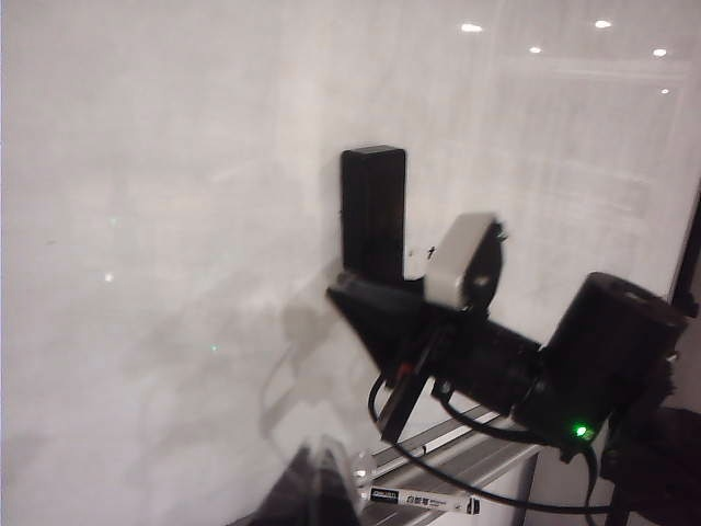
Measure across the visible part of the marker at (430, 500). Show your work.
Physical size ≈ 11.4 cm
Endpoints: (369, 494), (479, 506)
Size in the image = √((479 − 369)² + (506 − 494)²) = 111 px
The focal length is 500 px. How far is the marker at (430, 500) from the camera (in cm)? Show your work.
Depth = focal length × physical size ÷ size in the image = 500 × 11.4 ÷ 111 = 51.4 cm
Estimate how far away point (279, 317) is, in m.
0.411
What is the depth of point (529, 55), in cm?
51.1
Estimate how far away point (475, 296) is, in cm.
29.7
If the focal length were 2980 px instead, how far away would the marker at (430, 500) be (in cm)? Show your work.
Depth = focal length × physical size ÷ size in the image = 2980 × 11.4 ÷ 111 = 306.1 cm
